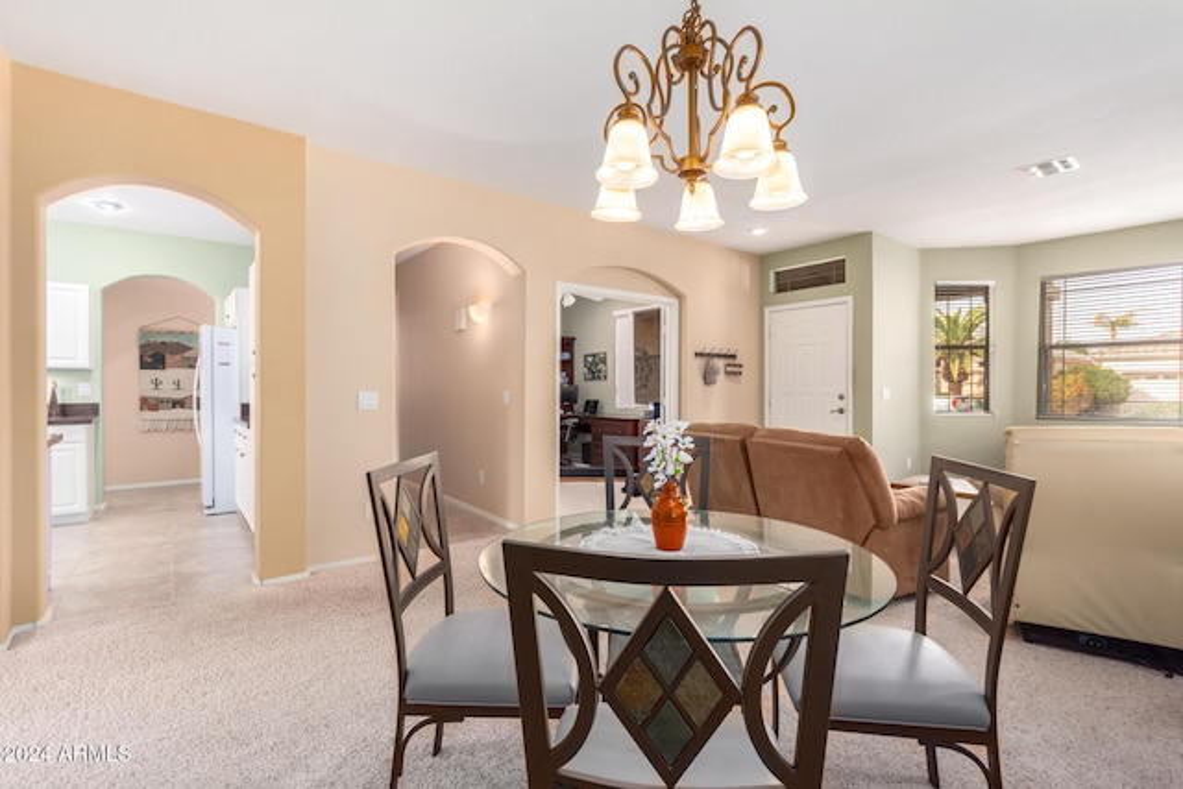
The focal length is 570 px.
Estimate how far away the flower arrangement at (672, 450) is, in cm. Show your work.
Endpoints: (658, 419), (658, 489)
True span ≈ 20.6 cm
Apparent span = 489 - 419 = 70 px
Distance = focal length * true span / apparent span = 570 * 20.6 / 70 = 167.7 cm
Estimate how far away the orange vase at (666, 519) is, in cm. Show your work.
Endpoints: (669, 478), (669, 551)
True span ≈ 21.4 cm
Apparent span = 551 - 478 = 73 px
Distance = focal length * true span / apparent span = 570 * 21.4 / 73 = 167.1 cm
